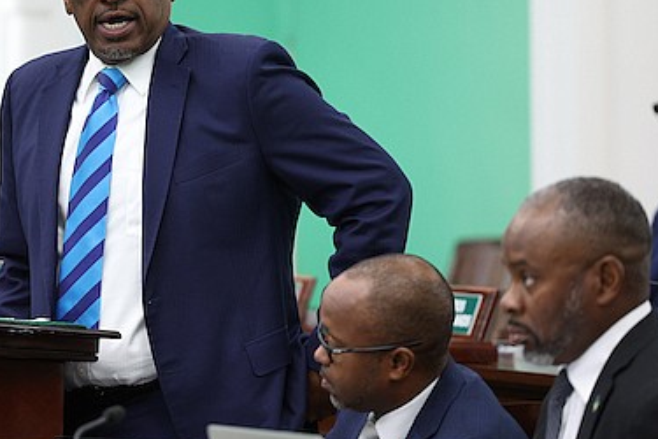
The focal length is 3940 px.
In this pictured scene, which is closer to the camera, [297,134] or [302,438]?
[302,438]

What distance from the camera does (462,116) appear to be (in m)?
14.3

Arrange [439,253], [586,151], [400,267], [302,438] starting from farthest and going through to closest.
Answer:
[439,253], [586,151], [400,267], [302,438]

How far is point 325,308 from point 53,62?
1201mm

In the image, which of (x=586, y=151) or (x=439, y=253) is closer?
(x=586, y=151)

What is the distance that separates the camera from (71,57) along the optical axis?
700cm

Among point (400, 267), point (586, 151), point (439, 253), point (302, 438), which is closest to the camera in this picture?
point (302, 438)

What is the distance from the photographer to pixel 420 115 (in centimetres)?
1446

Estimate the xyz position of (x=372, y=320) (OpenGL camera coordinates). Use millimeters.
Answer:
(67, -153, -6000)

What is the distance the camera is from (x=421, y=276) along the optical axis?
6061 millimetres

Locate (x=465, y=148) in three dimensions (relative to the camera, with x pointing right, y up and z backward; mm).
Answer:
(495, 257, -14283)

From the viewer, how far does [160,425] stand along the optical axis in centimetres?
654

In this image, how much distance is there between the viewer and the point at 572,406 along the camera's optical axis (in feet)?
17.5

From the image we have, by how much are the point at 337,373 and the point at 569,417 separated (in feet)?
2.37

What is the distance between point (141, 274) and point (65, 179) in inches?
10.9

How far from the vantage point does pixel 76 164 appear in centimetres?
669

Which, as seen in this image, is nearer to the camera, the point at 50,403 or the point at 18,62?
the point at 50,403

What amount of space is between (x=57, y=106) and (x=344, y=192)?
545 mm

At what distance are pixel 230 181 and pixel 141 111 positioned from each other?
0.21 m

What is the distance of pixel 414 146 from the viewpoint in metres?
14.5

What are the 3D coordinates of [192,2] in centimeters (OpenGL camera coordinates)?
(-52, 82, -1499)

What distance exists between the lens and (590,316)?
205 inches

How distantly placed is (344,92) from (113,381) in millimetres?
8321
